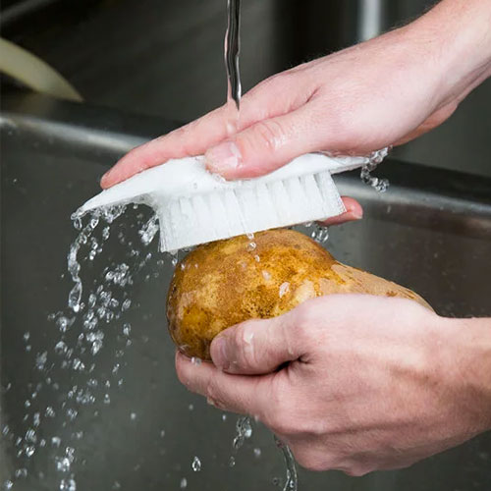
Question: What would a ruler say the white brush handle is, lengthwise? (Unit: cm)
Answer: 12.6 centimeters

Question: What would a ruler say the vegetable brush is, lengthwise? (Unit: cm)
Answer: 12.7 centimeters

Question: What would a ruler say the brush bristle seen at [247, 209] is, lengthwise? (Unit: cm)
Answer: 7.8 centimeters

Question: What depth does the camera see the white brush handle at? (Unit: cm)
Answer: 64.6 centimeters

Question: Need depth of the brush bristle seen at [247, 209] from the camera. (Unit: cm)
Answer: 65.5 centimeters

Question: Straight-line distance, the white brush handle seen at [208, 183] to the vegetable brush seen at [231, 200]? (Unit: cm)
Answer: 1.4 centimeters

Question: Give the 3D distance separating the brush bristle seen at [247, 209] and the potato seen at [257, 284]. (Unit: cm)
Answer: 4.1 centimeters

